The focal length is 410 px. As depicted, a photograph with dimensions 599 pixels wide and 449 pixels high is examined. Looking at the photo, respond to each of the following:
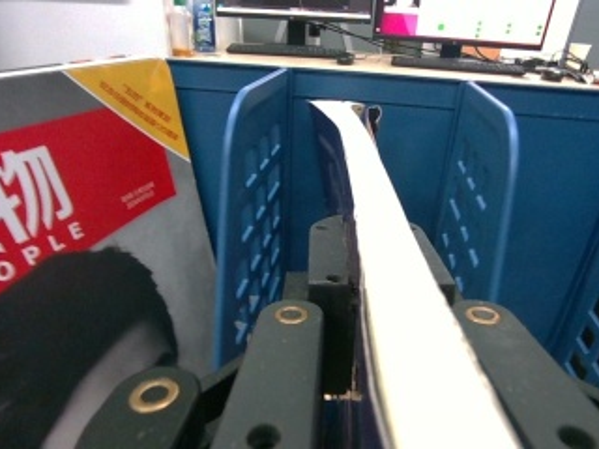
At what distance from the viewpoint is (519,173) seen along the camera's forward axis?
0.190 m

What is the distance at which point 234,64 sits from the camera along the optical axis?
0.628 ft

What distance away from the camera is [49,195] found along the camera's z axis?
0.149 m

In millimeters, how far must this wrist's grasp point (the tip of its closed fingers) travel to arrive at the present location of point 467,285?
56

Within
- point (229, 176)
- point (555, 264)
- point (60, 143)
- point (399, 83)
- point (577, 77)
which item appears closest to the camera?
point (229, 176)

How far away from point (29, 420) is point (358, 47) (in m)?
1.794

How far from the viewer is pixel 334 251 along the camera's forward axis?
0.091m

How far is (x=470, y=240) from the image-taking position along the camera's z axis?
144 mm

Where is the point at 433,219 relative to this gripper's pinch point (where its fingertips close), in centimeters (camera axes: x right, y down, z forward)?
(5.3, -0.9, 9.4)

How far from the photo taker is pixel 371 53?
1.597 m

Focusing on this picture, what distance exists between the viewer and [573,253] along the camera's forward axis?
20.3 cm

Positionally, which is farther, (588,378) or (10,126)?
(588,378)

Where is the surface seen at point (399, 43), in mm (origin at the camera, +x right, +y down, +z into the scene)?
(397, -712, 1575)

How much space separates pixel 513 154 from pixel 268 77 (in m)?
0.092

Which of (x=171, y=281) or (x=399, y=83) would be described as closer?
(x=399, y=83)

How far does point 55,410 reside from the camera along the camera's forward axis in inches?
5.83

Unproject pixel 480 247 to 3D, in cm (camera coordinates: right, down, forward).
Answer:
(6.0, 0.8, 13.1)

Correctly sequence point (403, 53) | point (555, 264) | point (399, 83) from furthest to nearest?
point (403, 53), point (555, 264), point (399, 83)

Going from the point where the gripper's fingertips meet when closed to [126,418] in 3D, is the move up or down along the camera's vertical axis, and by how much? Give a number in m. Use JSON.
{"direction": "down", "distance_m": 0.019}

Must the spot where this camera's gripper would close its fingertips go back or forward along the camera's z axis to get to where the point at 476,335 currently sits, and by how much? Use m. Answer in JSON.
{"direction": "back", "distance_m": 0.047}

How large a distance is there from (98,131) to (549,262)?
22.5 centimetres

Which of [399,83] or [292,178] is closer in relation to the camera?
[399,83]

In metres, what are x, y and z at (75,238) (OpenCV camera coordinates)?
(-0.084, 0.005, 0.158)

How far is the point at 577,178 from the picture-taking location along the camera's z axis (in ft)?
0.612

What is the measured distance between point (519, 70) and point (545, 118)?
1338mm

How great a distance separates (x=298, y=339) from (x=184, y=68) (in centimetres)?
16.8

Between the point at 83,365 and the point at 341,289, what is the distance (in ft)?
0.418
